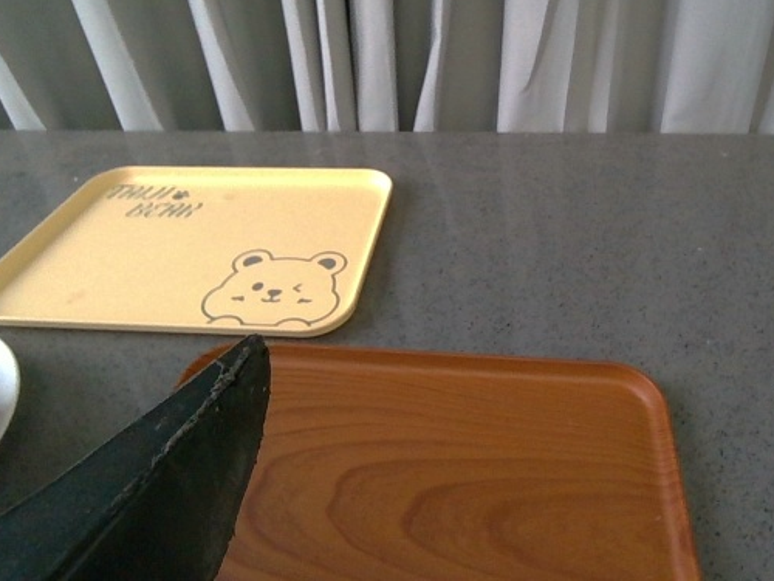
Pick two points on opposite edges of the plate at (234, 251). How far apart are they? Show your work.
Actual size ≈ 31.2 cm
Edges: (13, 248), (372, 253)
Size in the image = √((372 − 13)² + (253 − 248)²) = 359 px
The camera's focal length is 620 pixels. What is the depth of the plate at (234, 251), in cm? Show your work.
Distance from the camera = focal length × actual size ÷ size in the image = 620 × 31.2 ÷ 359 = 53.9 cm
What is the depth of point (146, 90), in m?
0.714
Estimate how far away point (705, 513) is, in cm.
32.5
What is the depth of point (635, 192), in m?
0.597
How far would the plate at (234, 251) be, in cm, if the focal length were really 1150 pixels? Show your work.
Distance from the camera = focal length × actual size ÷ size in the image = 1150 × 31.2 ÷ 359 = 99.9 cm
